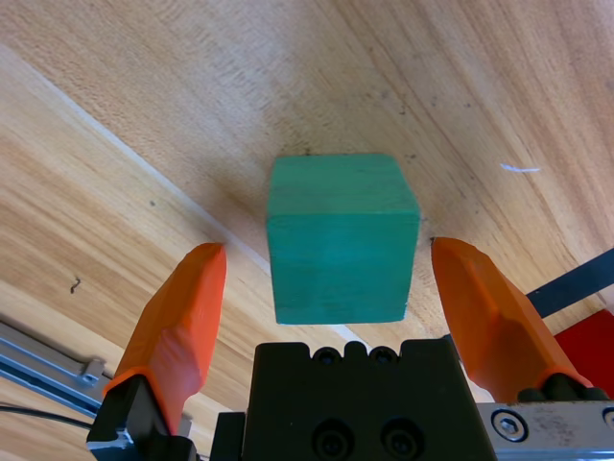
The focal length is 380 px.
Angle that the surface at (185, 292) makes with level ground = 85°
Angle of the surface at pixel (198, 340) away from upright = 0°
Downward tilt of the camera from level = 57°
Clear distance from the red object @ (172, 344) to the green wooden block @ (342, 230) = 2cm
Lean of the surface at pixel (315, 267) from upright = 90°
